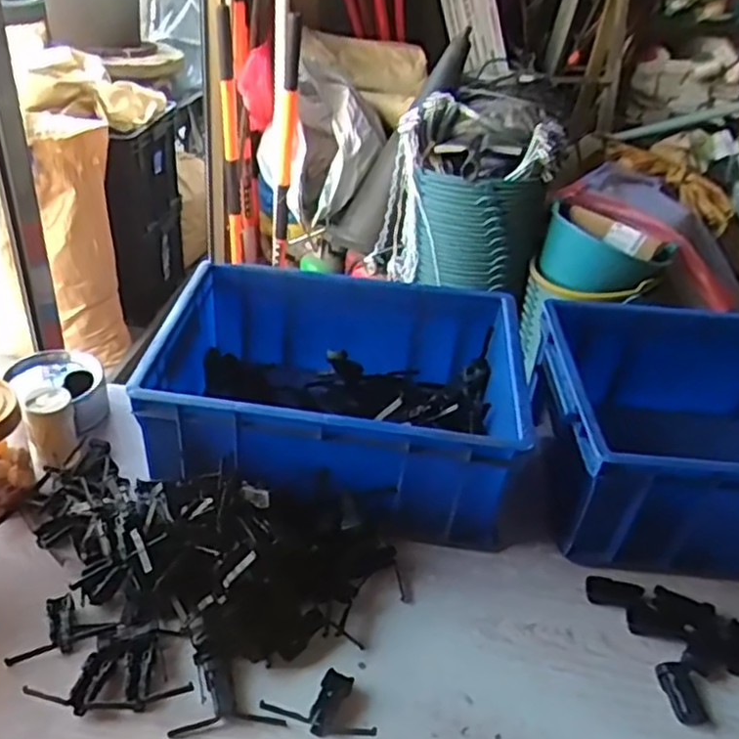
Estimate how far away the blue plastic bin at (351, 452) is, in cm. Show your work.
Opposite edges: (126, 384), (535, 434)
Real size: about 41.7 cm
Size in the image = sqrt((535 - 126)^2 + (434 - 384)^2) = 412 px
Focal length: about 700 px
Depth = focal length * real size / size in the image = 700 * 41.7 / 412 = 70.8 cm
